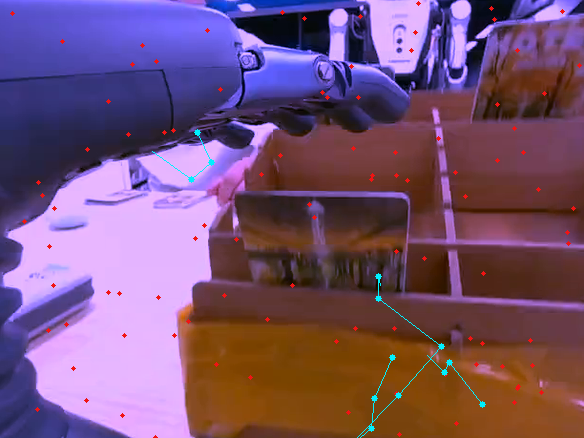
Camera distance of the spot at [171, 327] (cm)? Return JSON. {"estimate_cm": 26.3}
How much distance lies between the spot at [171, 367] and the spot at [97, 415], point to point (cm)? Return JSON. {"estimate_cm": 4.3}
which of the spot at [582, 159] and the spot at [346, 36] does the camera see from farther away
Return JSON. {"estimate": "spot at [346, 36]"}
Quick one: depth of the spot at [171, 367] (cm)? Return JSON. {"estimate_cm": 22.2}
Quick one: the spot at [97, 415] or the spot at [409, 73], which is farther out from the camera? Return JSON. {"estimate": "spot at [409, 73]"}
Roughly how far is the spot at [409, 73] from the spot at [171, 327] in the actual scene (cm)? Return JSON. {"estimate_cm": 186.5}
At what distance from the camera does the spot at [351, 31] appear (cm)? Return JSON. {"estimate_cm": 200.5}
